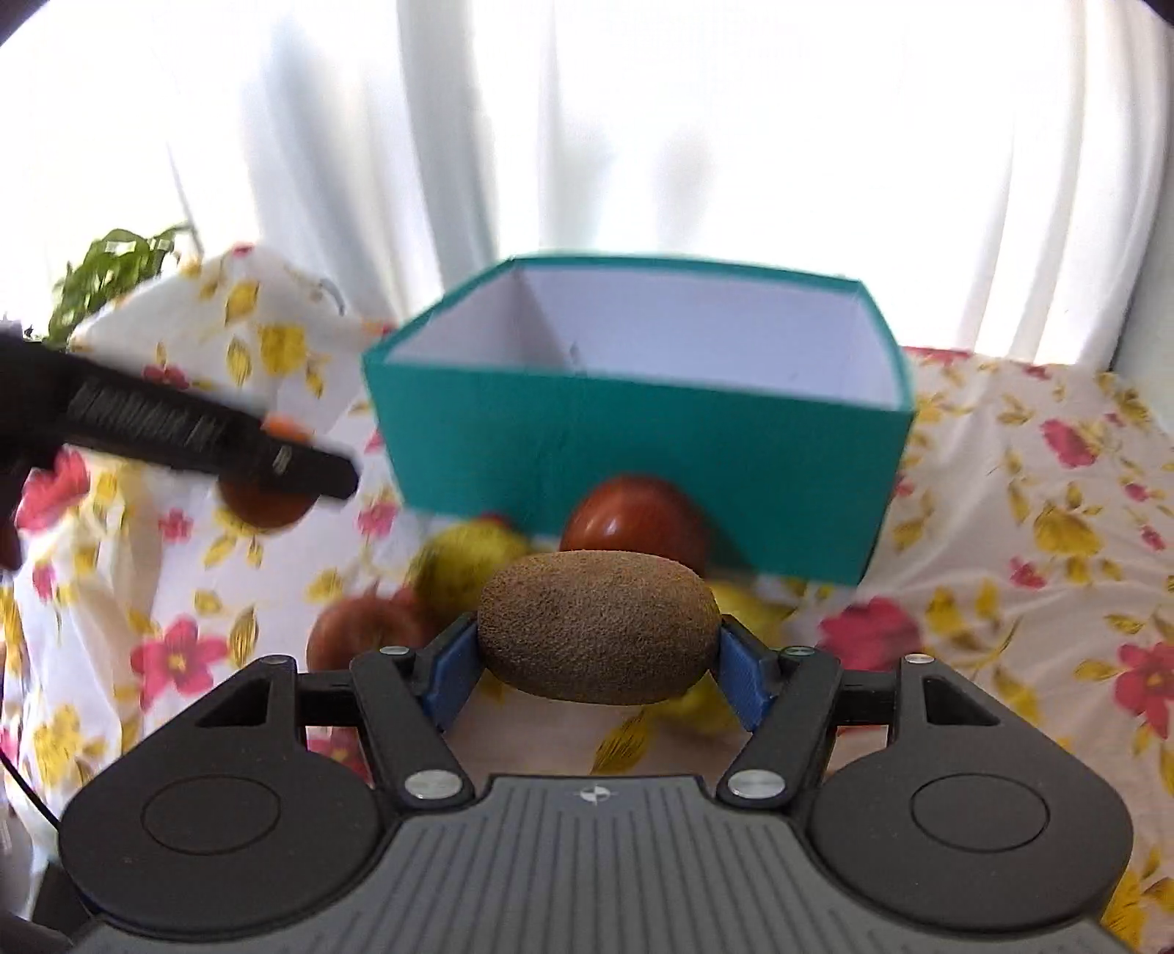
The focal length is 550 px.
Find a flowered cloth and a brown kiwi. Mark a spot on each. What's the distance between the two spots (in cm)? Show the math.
Flowered cloth: pixel (1027, 514), depth ≈ 30.2 cm
Brown kiwi: pixel (598, 635), depth ≈ 11.0 cm
Difference in the image plane ≈ 30.9 cm
Depth difference = 30.2 - 11.0 = 19.2 cm
Total distance = √(difference in the image plane² + depth difference²) = √(30.9² + 19.2²) = 36.4 cm
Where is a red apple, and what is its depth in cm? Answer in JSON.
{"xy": [638, 514], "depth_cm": 23.7}
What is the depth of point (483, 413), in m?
0.28
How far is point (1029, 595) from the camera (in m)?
0.25
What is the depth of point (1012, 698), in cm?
20.3
